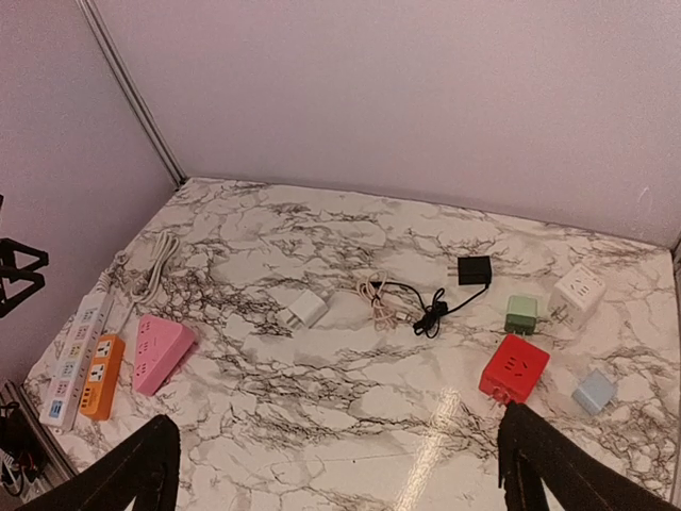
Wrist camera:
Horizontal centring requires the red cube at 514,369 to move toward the left.
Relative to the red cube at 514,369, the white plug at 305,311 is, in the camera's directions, 9.2 inches to the left, 1.7 inches up and 6.7 inches forward.
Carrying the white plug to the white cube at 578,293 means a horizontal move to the right in the frame.
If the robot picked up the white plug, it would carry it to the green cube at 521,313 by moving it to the right in the frame.
